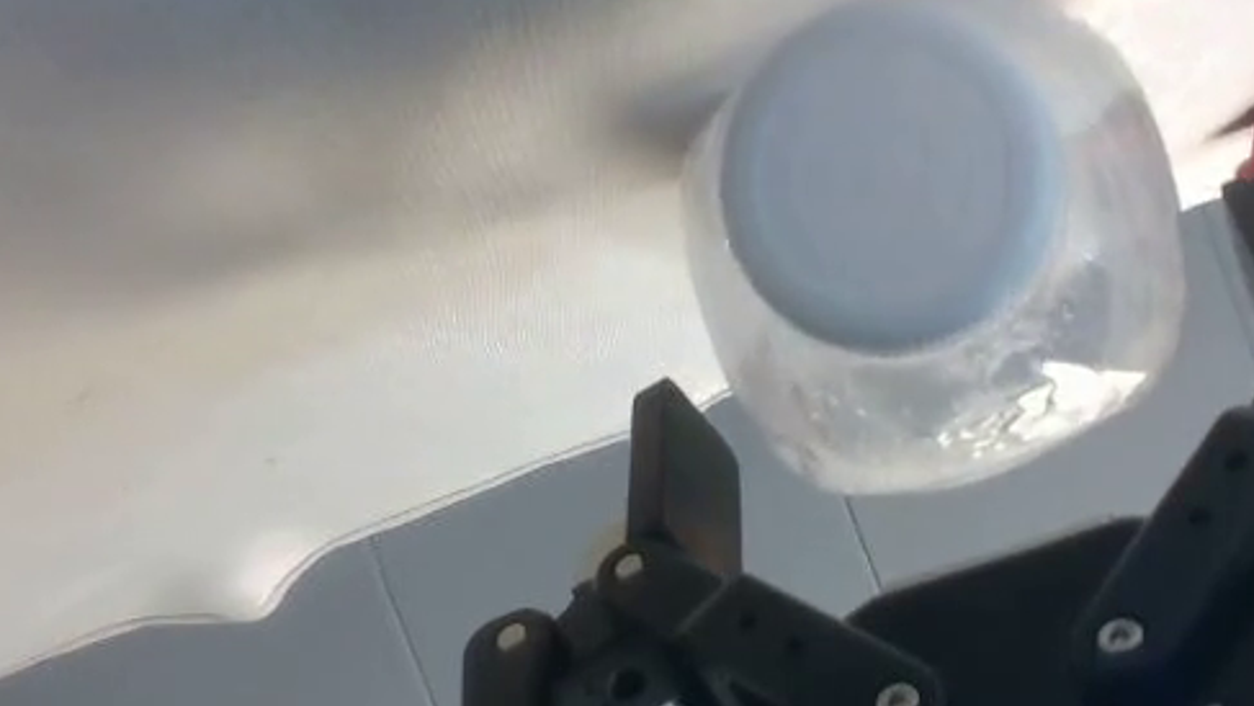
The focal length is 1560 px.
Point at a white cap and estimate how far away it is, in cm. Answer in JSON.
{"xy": [892, 181], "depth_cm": 14.5}
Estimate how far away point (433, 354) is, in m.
0.337
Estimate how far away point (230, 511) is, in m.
0.465
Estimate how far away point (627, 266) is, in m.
0.322
